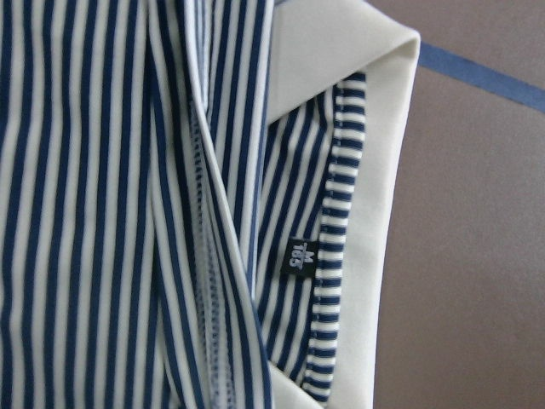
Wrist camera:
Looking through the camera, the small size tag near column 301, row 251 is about 14.9 centimetres away.
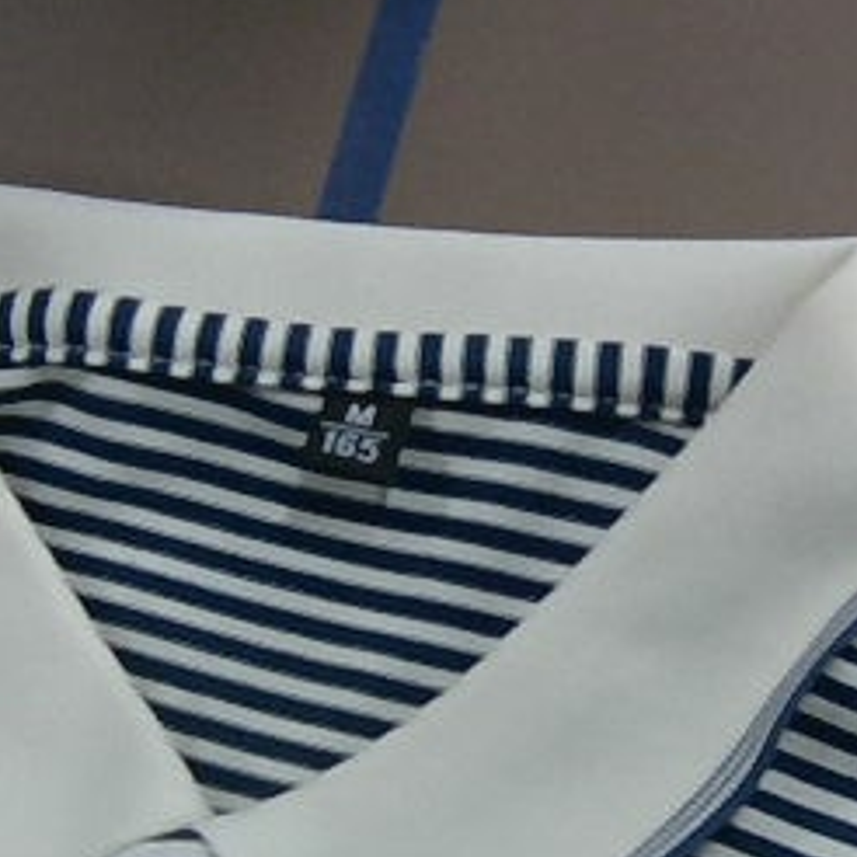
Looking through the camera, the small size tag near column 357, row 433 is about 24.1 centimetres away.
